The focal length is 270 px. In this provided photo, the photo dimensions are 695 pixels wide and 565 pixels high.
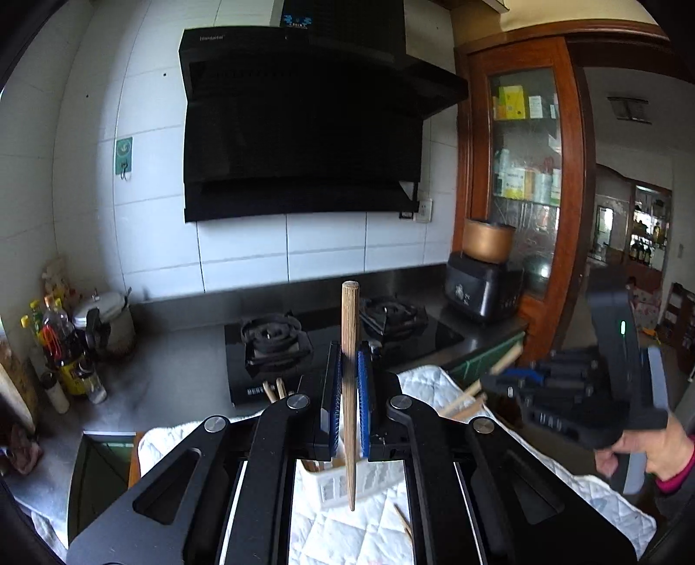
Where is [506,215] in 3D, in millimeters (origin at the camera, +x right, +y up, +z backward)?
(727, 305, -1073)

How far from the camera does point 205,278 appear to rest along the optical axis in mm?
870

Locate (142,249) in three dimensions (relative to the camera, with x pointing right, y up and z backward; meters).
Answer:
(-0.732, 0.113, -0.727)

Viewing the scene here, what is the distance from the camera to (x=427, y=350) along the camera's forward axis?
2.580 ft

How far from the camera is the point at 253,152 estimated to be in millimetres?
728

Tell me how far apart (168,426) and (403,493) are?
0.508m

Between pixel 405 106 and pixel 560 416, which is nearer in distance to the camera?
pixel 560 416

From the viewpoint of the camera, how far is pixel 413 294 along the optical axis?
1195mm

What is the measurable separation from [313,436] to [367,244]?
42.12 inches

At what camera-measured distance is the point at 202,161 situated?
0.667 metres

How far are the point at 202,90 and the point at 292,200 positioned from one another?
1.616 feet

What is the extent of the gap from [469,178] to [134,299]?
1.554 m

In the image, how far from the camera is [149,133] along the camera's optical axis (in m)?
0.609

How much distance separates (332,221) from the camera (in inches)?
39.96

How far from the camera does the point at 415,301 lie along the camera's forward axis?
44.79 inches

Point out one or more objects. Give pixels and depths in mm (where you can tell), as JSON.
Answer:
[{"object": "black hood", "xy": [304, 131], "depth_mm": 770}, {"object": "rack", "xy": [330, 489], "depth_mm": 278}, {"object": "chopstick", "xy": [350, 348]}]

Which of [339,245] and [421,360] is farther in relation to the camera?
[339,245]

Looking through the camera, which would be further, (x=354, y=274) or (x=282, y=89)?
(x=354, y=274)
